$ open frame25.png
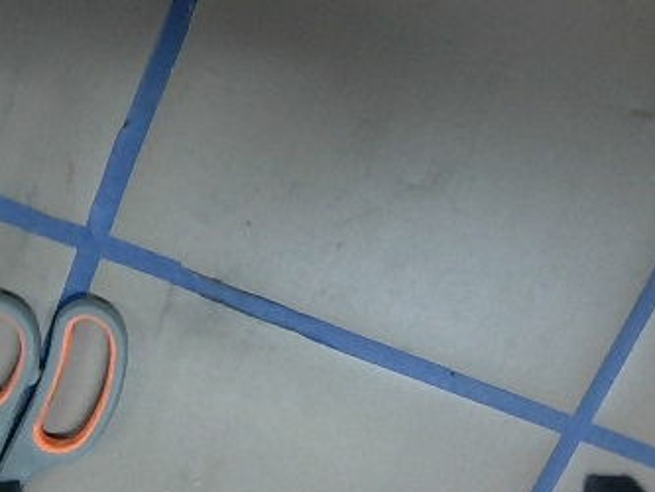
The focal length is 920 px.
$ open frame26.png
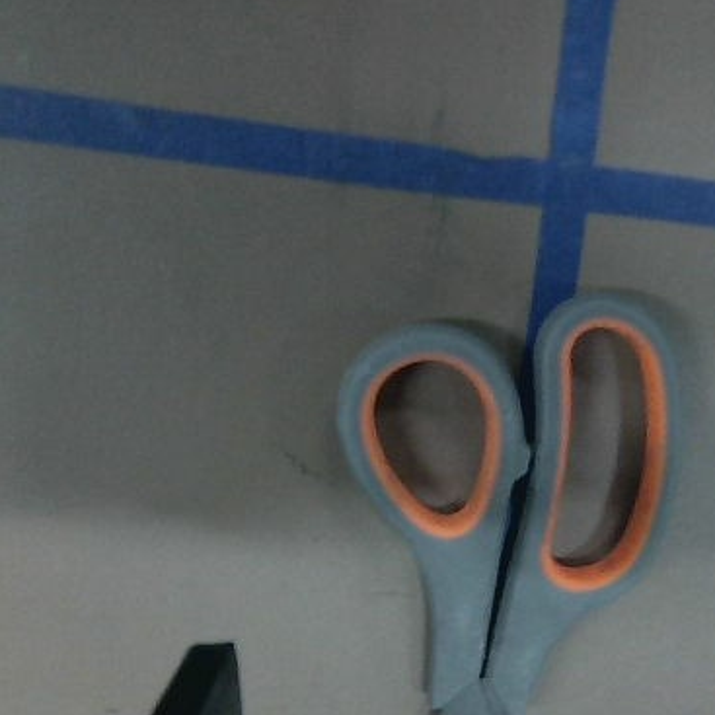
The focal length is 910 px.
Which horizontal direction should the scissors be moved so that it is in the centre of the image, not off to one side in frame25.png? right
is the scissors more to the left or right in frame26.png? right
